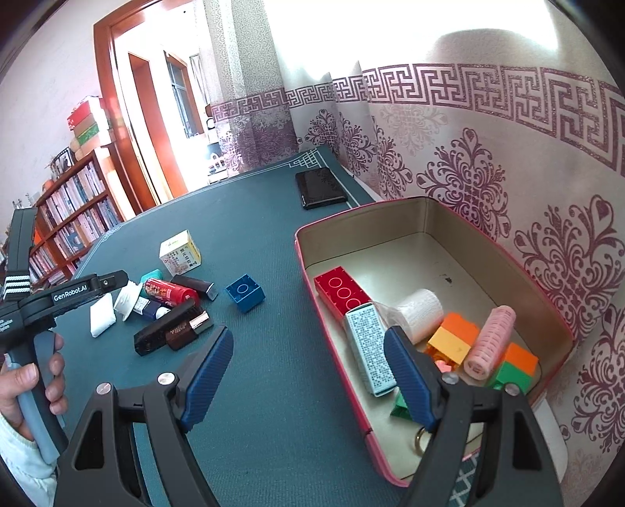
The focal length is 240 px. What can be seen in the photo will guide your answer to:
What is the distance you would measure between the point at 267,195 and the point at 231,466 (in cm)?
45.4

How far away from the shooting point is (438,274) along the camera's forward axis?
24.0cm

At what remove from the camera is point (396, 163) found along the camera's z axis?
0.288m

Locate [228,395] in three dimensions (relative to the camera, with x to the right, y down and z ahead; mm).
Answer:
(-72, 115, 185)

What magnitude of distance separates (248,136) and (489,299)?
626mm

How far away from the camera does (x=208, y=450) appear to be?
0.474 feet

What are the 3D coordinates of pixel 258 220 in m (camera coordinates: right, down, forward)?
(-0.086, -0.080, 0.402)

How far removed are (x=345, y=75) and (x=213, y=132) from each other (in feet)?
14.903

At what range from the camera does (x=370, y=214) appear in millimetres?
268

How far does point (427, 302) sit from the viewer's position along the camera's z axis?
0.573 ft

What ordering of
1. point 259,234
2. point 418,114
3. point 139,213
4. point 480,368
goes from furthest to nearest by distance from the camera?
point 139,213 → point 259,234 → point 418,114 → point 480,368

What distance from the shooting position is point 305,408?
0.555 ft

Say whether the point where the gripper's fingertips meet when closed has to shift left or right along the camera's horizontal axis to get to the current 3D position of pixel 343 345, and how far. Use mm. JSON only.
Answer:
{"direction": "right", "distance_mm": 30}

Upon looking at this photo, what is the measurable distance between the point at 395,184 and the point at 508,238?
0.190m

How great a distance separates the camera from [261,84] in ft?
1.525

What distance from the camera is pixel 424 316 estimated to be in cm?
17.0

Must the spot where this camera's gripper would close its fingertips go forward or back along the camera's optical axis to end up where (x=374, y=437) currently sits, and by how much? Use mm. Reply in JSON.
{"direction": "back", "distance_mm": 32}

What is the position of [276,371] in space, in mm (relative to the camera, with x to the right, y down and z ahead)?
(-28, 93, 198)

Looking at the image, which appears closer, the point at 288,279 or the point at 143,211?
the point at 288,279

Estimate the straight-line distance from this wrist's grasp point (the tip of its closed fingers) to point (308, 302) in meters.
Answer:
0.123

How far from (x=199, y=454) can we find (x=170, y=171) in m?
2.416

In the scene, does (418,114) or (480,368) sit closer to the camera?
(480,368)

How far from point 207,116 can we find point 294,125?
4372 mm

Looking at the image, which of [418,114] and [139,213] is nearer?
[418,114]

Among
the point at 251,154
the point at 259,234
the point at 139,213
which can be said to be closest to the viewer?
the point at 259,234

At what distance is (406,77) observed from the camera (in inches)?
7.20

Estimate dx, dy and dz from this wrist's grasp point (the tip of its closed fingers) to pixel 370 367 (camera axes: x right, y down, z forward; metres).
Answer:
(0.042, 0.034, 0.024)
